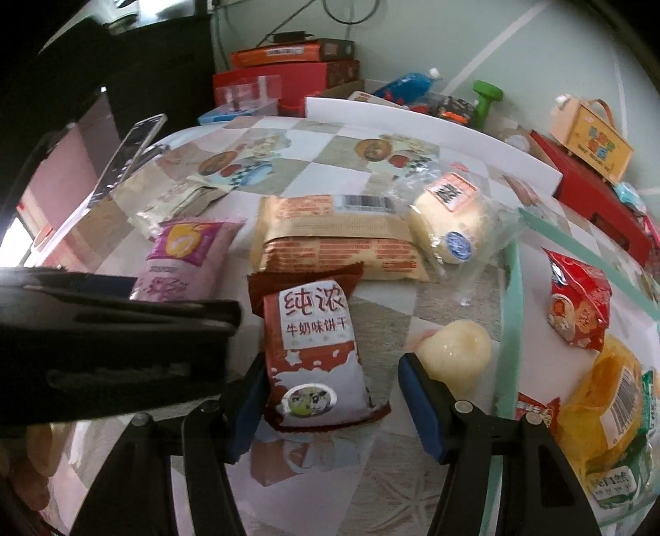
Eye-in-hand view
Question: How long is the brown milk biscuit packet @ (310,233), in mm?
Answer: 91 millimeters, roughly.

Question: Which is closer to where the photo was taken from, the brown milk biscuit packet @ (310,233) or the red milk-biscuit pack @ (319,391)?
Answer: Pretty sure it's the red milk-biscuit pack.

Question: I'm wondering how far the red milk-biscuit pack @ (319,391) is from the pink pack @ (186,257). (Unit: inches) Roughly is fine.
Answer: Estimated: 4 inches.

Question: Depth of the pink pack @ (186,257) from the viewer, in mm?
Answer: It's roughly 119 millimeters from the lens.

